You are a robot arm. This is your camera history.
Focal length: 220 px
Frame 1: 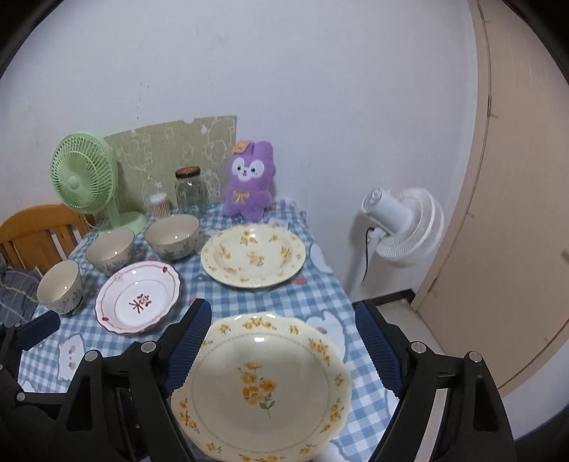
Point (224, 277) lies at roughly 14.2 inches from the camera.
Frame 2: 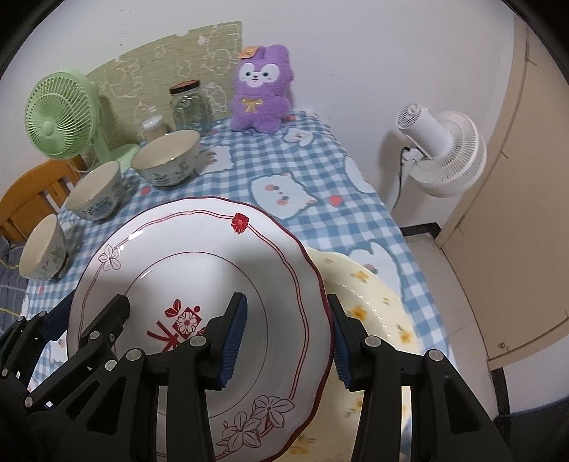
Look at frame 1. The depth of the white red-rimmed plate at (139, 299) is 13.0 inches.
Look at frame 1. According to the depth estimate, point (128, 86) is 15.3 inches from the camera.
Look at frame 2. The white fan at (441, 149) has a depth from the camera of 17.2 inches.
